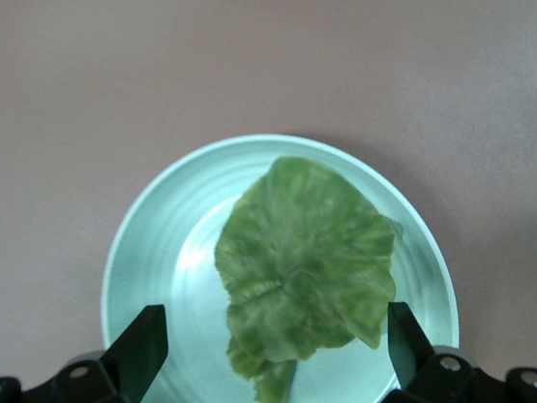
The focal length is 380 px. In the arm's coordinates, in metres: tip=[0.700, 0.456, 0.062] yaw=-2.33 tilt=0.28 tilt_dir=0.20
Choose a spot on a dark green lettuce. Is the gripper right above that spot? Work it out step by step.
Dark green lettuce: pixel (307, 273)
Spot straight below the gripper: (298, 287)
Error right in the image ~ 0.005 m
Error up in the image ~ 0.008 m
Image right, in the arm's axes = (cos(yaw), sin(yaw)) = (cos(-2.33), sin(-2.33)) = (-0.688, -0.725)
Image up, in the arm's axes = (-sin(yaw), cos(yaw)) = (0.725, -0.688)
Move = error right * image right + error up * image up = 0.005 * (-0.688, -0.725) + 0.008 * (0.725, -0.688) = (0.002, -0.009) m
New position = tip + move = (0.700, 0.456) + (0.002, -0.009) = (0.702, 0.447) m
Length of the move = sqrt(0.002**2 + (-0.009)**2) = 0.009 m
Lined up (within 0.02 m)? 0.009 < 0.02, so yes
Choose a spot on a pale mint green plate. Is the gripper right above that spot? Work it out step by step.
Pale mint green plate: pixel (156, 229)
Spot straight below the gripper: (298, 287)
Error right in the image ~ -0.088 m
Error up in the image ~ 0.029 m
Image right, in the arm's axes = (cos(yaw), sin(yaw)) = (cos(-2.33), sin(-2.33)) = (-0.688, -0.725)
Image up, in the arm's axes = (-sin(yaw), cos(yaw)) = (0.725, -0.688)
Move = error right * image right + error up * image up = -0.088 * (-0.688, -0.725) + 0.029 * (0.725, -0.688) = (0.082, 0.044) m
New position = tip + move = (0.700, 0.456) + (0.082, 0.044) = (0.782, 0.500) m
Length of the move = sqrt(0.082**2 + 0.044**2) = 0.093 m
Lined up (within 0.02 m)? 0.093 >= 0.02, so no
